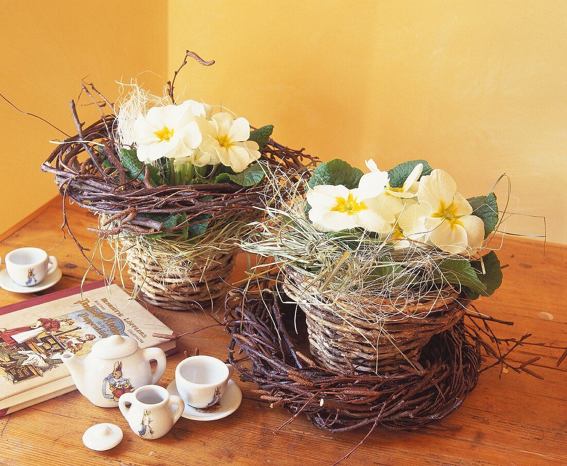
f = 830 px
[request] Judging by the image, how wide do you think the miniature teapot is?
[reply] 8.1 cm
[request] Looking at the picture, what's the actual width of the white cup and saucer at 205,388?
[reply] 6.4 cm
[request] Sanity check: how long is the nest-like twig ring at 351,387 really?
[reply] 20.9 cm
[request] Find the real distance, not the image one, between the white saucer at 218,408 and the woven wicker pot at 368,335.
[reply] 15.1 cm
